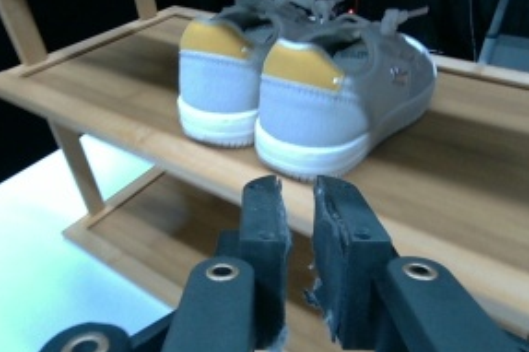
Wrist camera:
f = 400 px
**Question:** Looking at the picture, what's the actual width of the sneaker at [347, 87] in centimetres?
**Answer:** The breadth of the sneaker at [347, 87] is about 8 cm.

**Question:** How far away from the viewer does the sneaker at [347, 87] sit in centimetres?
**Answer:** The sneaker at [347, 87] lies at roughly 19 cm from the camera.

